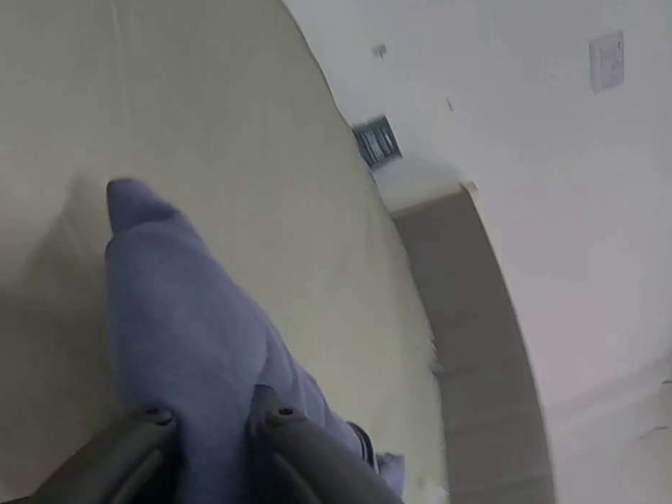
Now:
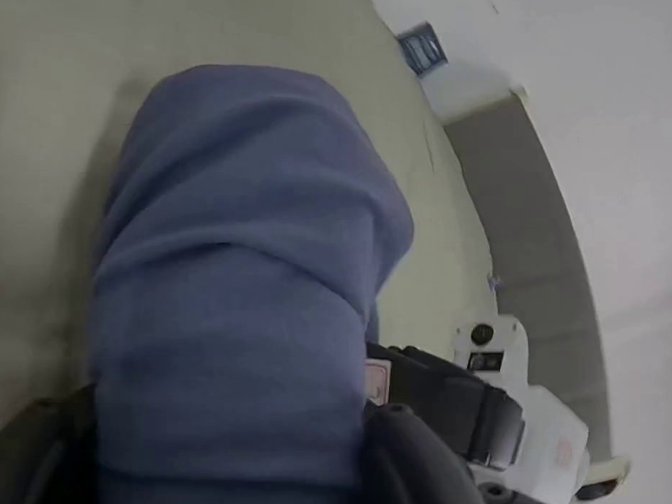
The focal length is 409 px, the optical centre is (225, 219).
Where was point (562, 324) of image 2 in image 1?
[504, 408]
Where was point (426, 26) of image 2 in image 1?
[382, 119]
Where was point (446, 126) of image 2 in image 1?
[395, 217]
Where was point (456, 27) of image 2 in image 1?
[411, 123]
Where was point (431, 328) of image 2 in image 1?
[360, 404]
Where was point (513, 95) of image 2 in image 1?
[463, 190]
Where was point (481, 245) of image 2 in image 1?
[423, 333]
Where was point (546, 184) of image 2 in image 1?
[491, 274]
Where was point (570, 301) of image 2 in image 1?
[512, 386]
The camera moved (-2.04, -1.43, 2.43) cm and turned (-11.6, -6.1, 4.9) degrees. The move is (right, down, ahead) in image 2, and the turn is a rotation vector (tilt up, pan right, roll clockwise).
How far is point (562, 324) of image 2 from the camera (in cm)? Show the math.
Same point in image 1: (504, 408)
Lens distortion: too large to triangulate
Depth ≈ 76.9 cm
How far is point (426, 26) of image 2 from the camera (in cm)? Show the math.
Same point in image 1: (382, 119)
Lens distortion: too large to triangulate
Depth ≈ 107.0 cm
